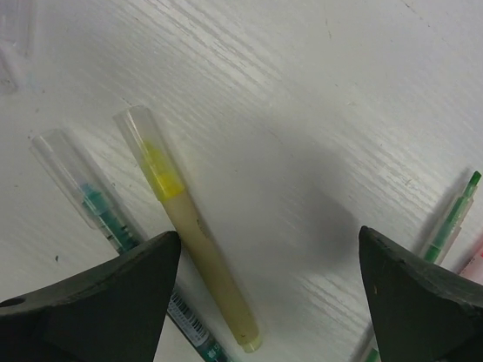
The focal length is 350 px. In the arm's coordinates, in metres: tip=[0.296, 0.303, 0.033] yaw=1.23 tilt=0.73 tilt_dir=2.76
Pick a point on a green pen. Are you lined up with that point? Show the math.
Green pen: at (446, 231)
Going straight down, the gripper lands at: (267, 234)
Gap right in the image ≈ 0.080 m
Gap up in the image ≈ 0.000 m
Image right, in the arm's axes = (cos(yaw), sin(yaw)) = (cos(1.23), sin(1.23)) = (0.334, 0.942)
Image up, in the arm's axes = (-sin(yaw), cos(yaw)) = (-0.942, 0.334)
Move = gap right × image right + gap up × image up = 0.080 × (0.334, 0.942) + 0.000 × (-0.942, 0.334) = (0.027, 0.075) m
Goal = tip + move = (0.296, 0.303) + (0.027, 0.075) = (0.323, 0.378) m
Distance to move = √(0.027² + 0.075²) = 0.080 m
Lined up (within 0.02 m)? 0.080 ≥ 0.02, so no
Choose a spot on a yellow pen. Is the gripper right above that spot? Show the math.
Yellow pen: at (136, 123)
Going straight down, the gripper lands at: (267, 234)
Gap right in the image ≈ -0.053 m
Gap up in the image ≈ 0.049 m
Image right, in the arm's axes = (cos(yaw), sin(yaw)) = (cos(1.23), sin(1.23)) = (0.334, 0.942)
Image up, in the arm's axes = (-sin(yaw), cos(yaw)) = (-0.942, 0.334)
Move = gap right × image right + gap up × image up = -0.053 × (0.334, 0.942) + 0.049 × (-0.942, 0.334) = (-0.064, -0.034) m
Goal = tip + move = (0.296, 0.303) + (-0.064, -0.034) = (0.232, 0.269) m
Distance to move = √((-0.064)² + (-0.034)²) = 0.072 m
Lined up (within 0.02 m)? 0.072 ≥ 0.02, so no
